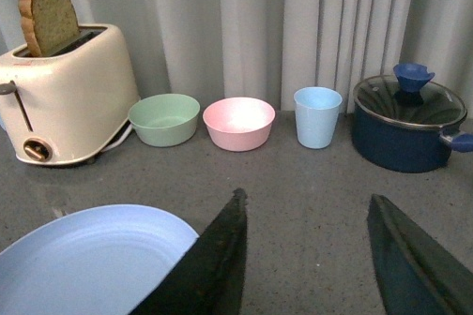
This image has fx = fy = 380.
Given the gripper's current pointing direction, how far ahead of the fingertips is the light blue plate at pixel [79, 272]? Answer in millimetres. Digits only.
179
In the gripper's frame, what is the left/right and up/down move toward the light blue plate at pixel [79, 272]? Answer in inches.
8.2 to the left, 10.2 down
